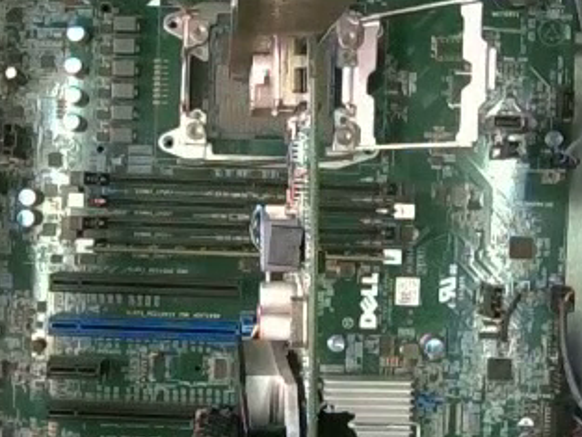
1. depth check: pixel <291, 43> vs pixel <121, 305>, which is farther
The farther one is pixel <121, 305>.
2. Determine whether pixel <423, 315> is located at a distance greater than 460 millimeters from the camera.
No.
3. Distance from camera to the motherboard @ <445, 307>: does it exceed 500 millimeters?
No.
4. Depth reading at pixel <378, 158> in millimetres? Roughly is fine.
It's about 349 millimeters away.
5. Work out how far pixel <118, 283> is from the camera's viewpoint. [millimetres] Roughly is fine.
Roughly 339 millimeters from the viewpoint.
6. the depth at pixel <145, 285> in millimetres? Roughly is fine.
It's 341 millimeters away.
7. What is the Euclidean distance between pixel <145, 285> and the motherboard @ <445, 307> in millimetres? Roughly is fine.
I'd say 142 millimeters.
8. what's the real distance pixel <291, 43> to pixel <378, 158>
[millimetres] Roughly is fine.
Around 214 millimeters, point to point.
